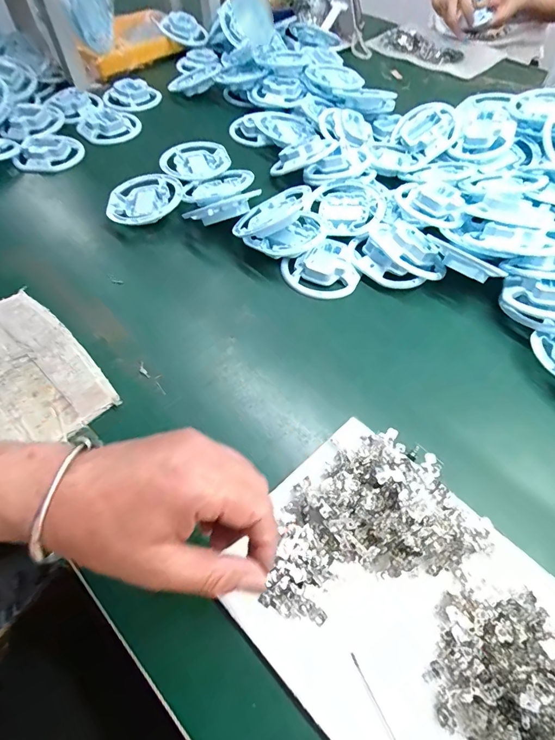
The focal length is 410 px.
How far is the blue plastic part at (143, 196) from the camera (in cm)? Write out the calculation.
Edges: (106, 206), (182, 193)
Actual span: about 10.5 cm
Apparent span = sqrt((182 - 106)^2 + (206 - 193)^2) = 77 px
Distance = focal length * actual span / apparent span = 410 * 10.5 / 77 = 55.9 cm
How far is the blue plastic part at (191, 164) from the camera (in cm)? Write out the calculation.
Edges: (159, 165), (230, 158)
Actual span: about 10.8 cm
Apparent span = sqrt((230 - 159)^2 + (165 - 158)^2) = 71 px
Distance = focal length * actual span / apparent span = 410 * 10.8 / 71 = 62.4 cm
